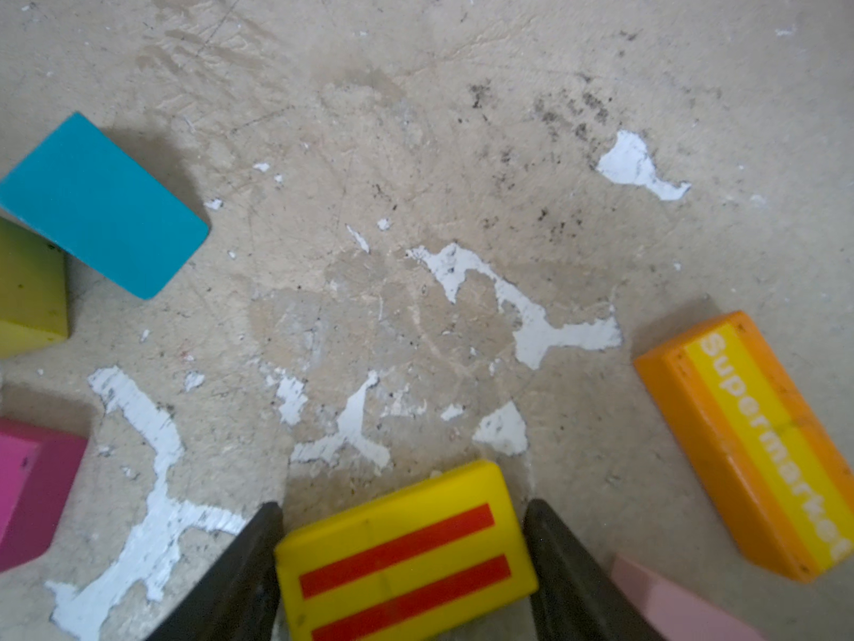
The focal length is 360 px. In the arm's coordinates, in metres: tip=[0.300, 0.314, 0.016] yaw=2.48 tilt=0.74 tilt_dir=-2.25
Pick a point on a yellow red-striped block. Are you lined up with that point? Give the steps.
Yellow red-striped block: pixel (404, 554)
Where the gripper would land, going straight down: (395, 524)
Error right in the picture ≈ 0.002 m
Error up in the picture ≈ -0.002 m
Picture right, in the arm's axes = (cos(yaw), sin(yaw)) = (cos(2.48), sin(2.48)) = (-0.789, 0.614)
Picture up, in the arm's axes = (-sin(yaw), cos(yaw)) = (-0.614, -0.789)
Move = error right · picture right + error up · picture up = 0.002 · (-0.789, 0.614) + (-0.002) · (-0.614, -0.789) = (0.000, 0.003) m
Target = tip + move = (0.300, 0.314) + (0.000, 0.003) = (0.300, 0.317) m
Length of the move = √(0.000² + 0.003²) = 0.003 m
Lined up (within 0.02 m)? 0.003 < 0.02, so yes
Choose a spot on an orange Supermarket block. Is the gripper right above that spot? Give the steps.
Orange Supermarket block: pixel (759, 444)
Where the gripper would land, going straight down: (395, 524)
Error right in the picture ≈ 0.093 m
Error up in the picture ≈ 0.019 m
Picture right, in the arm's axes = (cos(yaw), sin(yaw)) = (cos(2.48), sin(2.48)) = (-0.789, 0.614)
Picture up, in the arm's axes = (-sin(yaw), cos(yaw)) = (-0.614, -0.789)
Move = error right · picture right + error up · picture up = 0.093 · (-0.789, 0.614) + 0.019 · (-0.614, -0.789) = (-0.085, 0.042) m
Target = tip + move = (0.300, 0.314) + (-0.085, 0.042) = (0.215, 0.356) m
Length of the move = √((-0.085)² + 0.042²) = 0.095 m
Lined up (within 0.02 m)? 0.095 ≥ 0.02, so no
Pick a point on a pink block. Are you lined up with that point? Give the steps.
Pink block: pixel (666, 604)
Where the gripper would land, going straight down: (395, 524)
Error right in the picture ≈ 0.062 m
Error up in the picture ≈ -0.013 m
Picture right, in the arm's axes = (cos(yaw), sin(yaw)) = (cos(2.48), sin(2.48)) = (-0.789, 0.614)
Picture up, in the arm's axes = (-sin(yaw), cos(yaw)) = (-0.614, -0.789)
Move = error right · picture right + error up · picture up = 0.062 · (-0.789, 0.614) + (-0.013) · (-0.614, -0.789) = (-0.041, 0.048) m
Target = tip + move = (0.300, 0.314) + (-0.041, 0.048) = (0.259, 0.362) m
Length of the move = √((-0.041)² + 0.048²) = 0.063 m
Lined up (within 0.02 m)? 0.063 ≥ 0.02, so no
